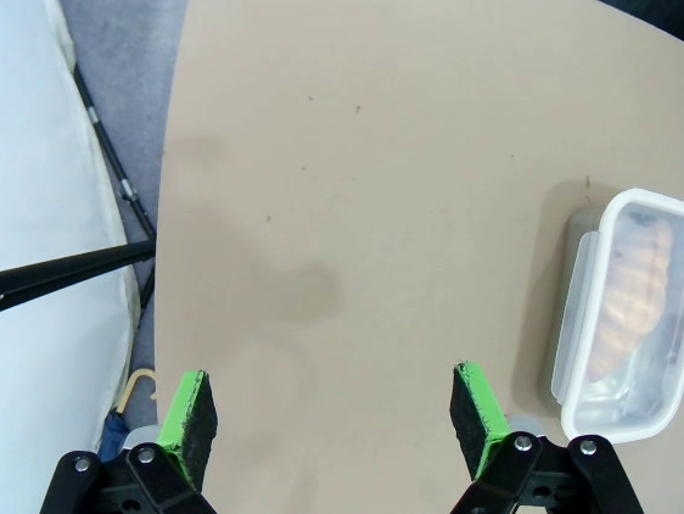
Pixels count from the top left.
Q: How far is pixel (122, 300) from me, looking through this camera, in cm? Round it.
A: The z-distance from the camera to pixel (122, 300) is 103 cm.
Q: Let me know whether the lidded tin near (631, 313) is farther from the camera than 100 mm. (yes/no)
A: Yes
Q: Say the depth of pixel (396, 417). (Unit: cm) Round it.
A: Seen from the camera, pixel (396, 417) lies at a depth of 32 cm.
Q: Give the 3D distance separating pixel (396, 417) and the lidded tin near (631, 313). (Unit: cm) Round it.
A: The actual distance between pixel (396, 417) and the lidded tin near (631, 313) is close to 21 cm.
